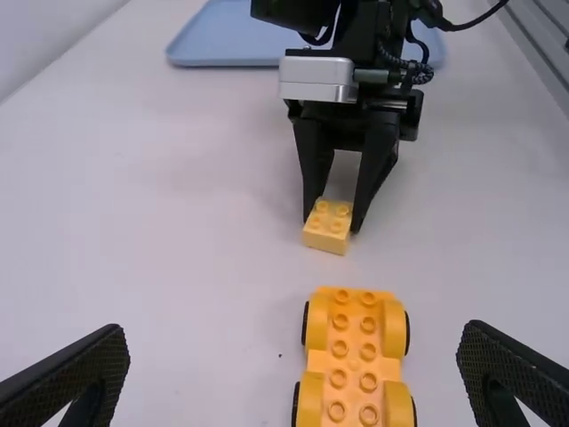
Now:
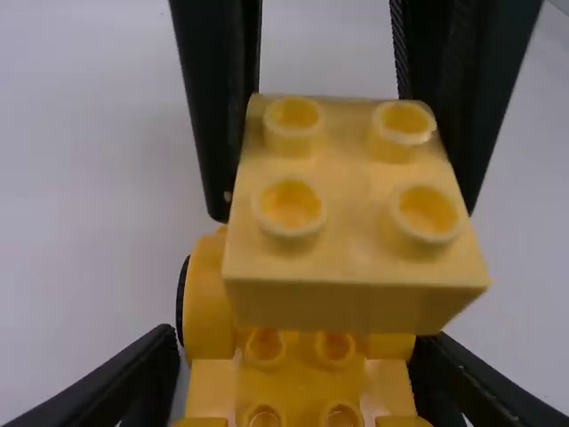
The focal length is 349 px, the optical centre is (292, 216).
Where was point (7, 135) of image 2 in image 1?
[197, 191]
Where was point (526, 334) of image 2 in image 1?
[445, 313]
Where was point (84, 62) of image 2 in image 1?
[228, 145]
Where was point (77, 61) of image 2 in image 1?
[224, 144]
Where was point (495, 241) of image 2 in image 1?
[445, 267]
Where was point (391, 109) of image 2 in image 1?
moved
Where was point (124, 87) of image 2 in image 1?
[251, 163]
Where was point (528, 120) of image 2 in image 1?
[494, 194]
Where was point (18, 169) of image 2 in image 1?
[205, 210]
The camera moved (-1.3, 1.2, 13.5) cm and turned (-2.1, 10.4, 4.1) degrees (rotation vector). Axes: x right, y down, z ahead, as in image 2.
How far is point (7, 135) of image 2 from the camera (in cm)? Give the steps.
Same point in image 1: (197, 191)
Lens distortion: small
Without the rotation = (197, 191) rotated by (2.1, -10.4, -4.1) degrees = (122, 186)
Disparity in x = 122 − 7 = 115 px
Pixels from centre = 122 − 292 = -170 px
Depth = (focal length × move right − pixels from centre × move ahead) ÷ disparity = (349 × (-1.3) − (-170) × 13.5) ÷ 115 = (-453.7 − (-2295)) ÷ 115 = 1841.3 ÷ 115 = 16.0 cm
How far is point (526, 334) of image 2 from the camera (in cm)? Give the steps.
Same point in image 1: (445, 313)
Lens distortion: small
Without the rotation = (445, 313) rotated by (2.1, -10.4, -4.1) degrees = (379, 286)
Disparity in x = 379 − 526 = -147 px
Pixels from centre = 379 − 292 = 87 px
Depth = (focal length × move right − pixels from centre × move ahead) ÷ disparity = (349 × (-1.3) − 87 × 13.5) ÷ (-147) = (-453.7 − 1174.5) ÷ (-147) = -1628.2 ÷ (-147) = 11.1 cm
